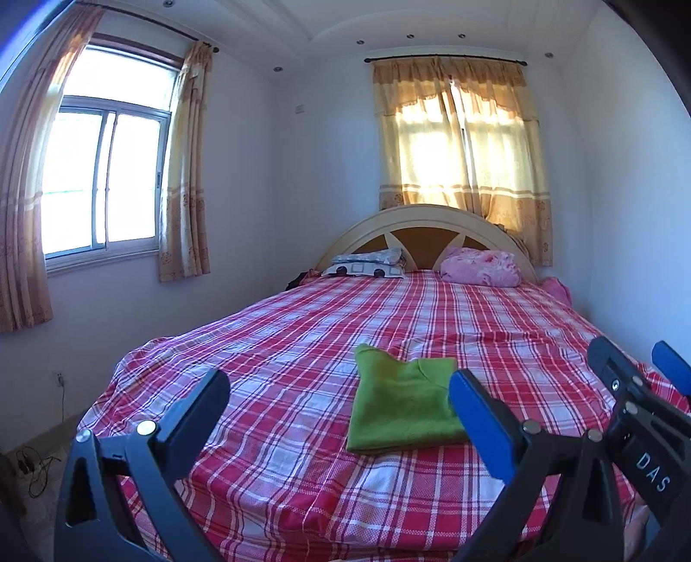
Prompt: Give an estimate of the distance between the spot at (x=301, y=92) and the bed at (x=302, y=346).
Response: Somewhere around 8.7 ft.

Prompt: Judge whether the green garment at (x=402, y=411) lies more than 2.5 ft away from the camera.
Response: No

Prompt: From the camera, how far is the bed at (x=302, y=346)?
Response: It's about 2.5 ft away.

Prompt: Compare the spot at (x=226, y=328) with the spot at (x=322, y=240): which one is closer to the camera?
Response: Should be the spot at (x=226, y=328).

